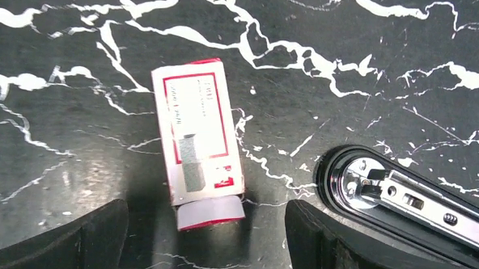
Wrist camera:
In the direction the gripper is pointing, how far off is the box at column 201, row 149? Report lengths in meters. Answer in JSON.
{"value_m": 0.026}
